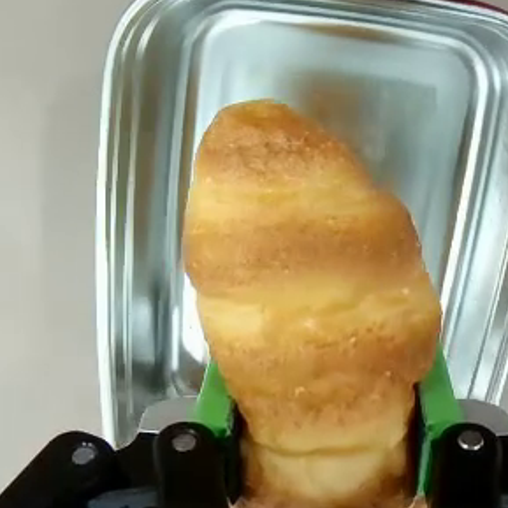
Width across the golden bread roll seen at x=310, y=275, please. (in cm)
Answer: 4.3
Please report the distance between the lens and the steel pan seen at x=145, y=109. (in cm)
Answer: 19.1
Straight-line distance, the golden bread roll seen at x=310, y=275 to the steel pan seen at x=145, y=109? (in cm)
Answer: 10.6
